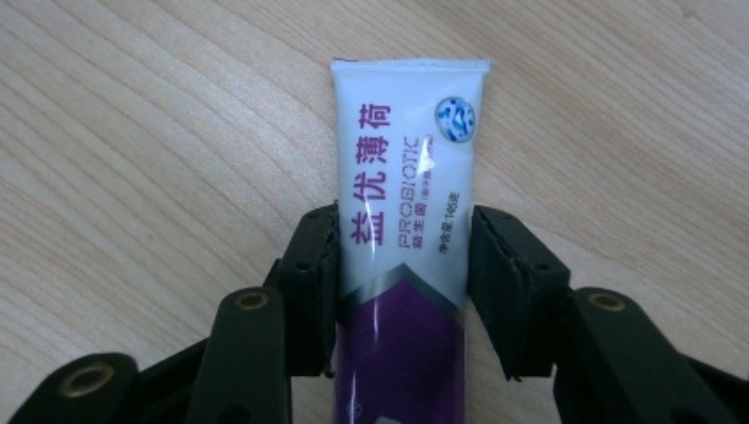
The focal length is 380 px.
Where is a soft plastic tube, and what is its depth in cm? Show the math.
Pixel: (407, 101)
Edge pixels: (341, 241), (467, 241)
Apparent span = 467 - 341 = 126 px
Actual span ≈ 2.9 cm
Depth = focal length × actual span / apparent span = 380 × 2.9 / 126 = 8.7 cm
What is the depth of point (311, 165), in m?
0.117
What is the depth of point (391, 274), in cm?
8.4
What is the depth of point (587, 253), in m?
0.113
